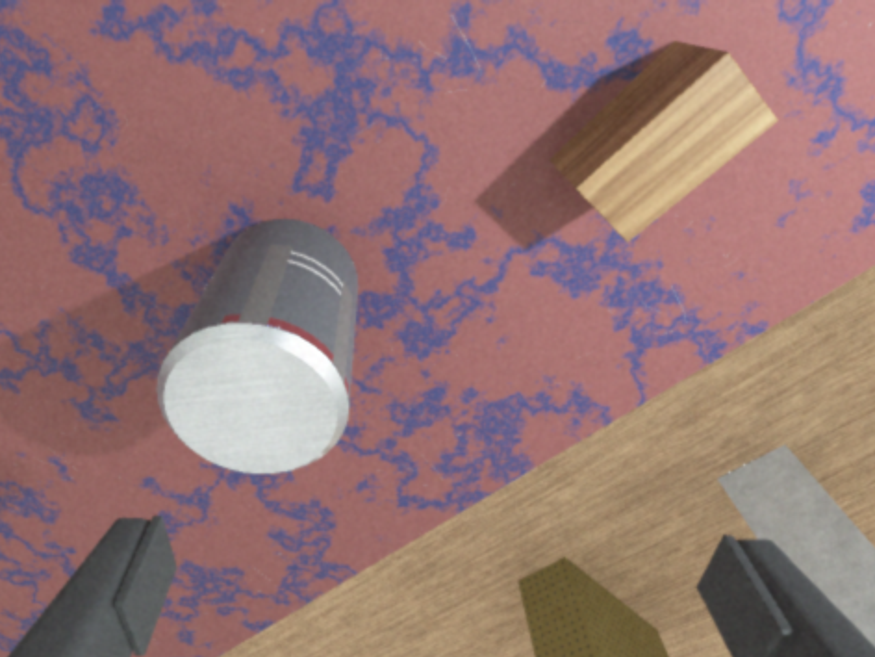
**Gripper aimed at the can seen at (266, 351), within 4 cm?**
no

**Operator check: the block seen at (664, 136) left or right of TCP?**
The block seen at (664, 136) is positioned to the gripper's right.

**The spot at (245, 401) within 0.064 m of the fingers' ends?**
no

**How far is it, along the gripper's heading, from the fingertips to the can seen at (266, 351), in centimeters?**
The forward distance from the fingertips along the approach axis to the can seen at (266, 351) is 9.5 cm.

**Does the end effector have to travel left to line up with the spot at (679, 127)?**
no

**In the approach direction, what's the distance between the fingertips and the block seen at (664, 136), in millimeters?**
The remaining forward travel before the fingers are even with the block seen at (664, 136) is 162 mm.

